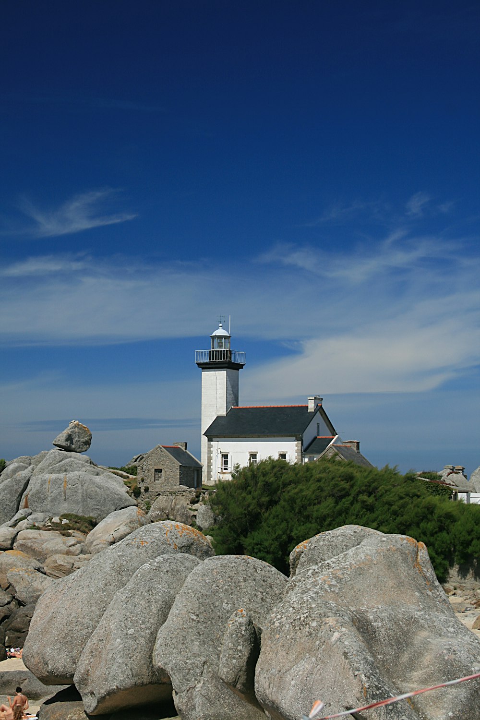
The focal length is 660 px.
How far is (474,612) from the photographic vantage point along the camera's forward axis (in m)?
15.1

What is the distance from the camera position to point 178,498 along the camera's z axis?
34.4m

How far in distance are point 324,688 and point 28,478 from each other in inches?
1317

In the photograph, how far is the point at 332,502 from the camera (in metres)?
17.7

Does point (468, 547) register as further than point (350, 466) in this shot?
No

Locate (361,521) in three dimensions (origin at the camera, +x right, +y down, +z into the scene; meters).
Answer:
(3.23, 4.29, 17.61)

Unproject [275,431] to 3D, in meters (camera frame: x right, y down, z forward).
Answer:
(2.46, 5.01, 46.28)

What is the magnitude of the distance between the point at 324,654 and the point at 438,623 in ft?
6.33

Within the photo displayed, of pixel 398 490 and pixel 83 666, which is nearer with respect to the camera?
pixel 83 666

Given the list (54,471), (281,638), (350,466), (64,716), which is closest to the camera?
(281,638)

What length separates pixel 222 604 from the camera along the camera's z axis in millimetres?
8805

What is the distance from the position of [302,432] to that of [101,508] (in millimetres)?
16190

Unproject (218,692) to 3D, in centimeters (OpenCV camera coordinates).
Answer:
(-26, 404, 805)

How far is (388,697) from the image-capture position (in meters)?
6.01

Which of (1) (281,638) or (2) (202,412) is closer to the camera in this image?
(1) (281,638)

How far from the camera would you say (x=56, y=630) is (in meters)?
9.80

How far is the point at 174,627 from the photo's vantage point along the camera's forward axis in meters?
8.46

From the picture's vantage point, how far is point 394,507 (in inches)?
701

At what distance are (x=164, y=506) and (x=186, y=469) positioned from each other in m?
7.37

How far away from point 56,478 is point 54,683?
25965mm

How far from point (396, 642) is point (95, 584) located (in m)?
5.02

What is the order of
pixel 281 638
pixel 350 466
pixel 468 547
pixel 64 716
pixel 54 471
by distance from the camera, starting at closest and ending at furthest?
pixel 281 638 < pixel 64 716 < pixel 468 547 < pixel 350 466 < pixel 54 471

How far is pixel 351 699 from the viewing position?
5.91 metres
